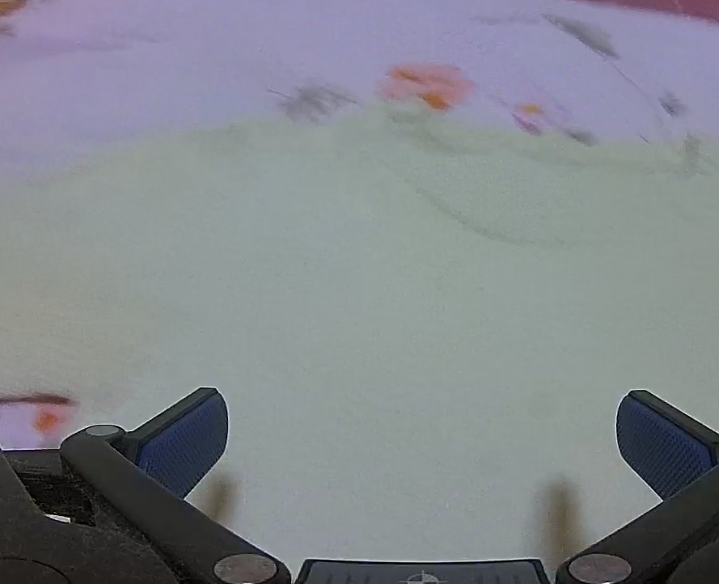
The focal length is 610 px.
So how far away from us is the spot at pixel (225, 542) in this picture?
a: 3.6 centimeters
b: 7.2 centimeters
b
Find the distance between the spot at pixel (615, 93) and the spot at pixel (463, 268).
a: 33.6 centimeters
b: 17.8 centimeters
b
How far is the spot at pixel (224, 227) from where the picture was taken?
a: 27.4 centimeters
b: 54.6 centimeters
a
